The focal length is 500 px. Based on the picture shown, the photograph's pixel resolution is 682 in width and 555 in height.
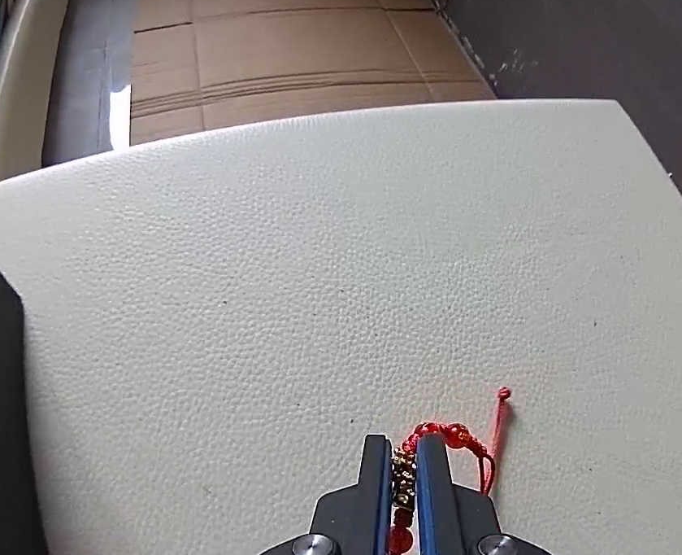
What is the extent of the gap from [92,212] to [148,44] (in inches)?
34.94

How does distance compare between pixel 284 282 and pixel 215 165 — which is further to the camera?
pixel 215 165

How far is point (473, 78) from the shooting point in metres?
0.950

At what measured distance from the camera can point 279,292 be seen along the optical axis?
0.176 metres

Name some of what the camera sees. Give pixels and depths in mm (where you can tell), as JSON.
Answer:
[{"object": "white table", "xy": [315, 260], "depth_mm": 184}, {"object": "red beaded bracelet", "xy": [445, 428]}]

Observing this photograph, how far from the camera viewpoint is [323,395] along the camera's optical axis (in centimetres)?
16.1

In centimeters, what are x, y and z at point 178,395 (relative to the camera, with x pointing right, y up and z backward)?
(-5.4, -3.7, -15.4)

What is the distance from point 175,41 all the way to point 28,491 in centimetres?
97.5

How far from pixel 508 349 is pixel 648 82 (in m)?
0.623

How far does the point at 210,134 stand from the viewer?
20.6 centimetres

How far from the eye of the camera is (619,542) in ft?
0.473

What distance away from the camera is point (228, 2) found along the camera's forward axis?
983 mm

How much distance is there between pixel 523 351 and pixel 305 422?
85mm

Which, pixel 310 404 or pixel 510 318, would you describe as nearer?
pixel 310 404

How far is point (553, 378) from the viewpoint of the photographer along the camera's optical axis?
0.568 ft

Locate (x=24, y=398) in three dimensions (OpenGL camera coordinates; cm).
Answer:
(-10.9, -3.8, -14.3)

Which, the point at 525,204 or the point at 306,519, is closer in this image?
the point at 306,519

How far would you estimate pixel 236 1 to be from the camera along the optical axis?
98.5 cm
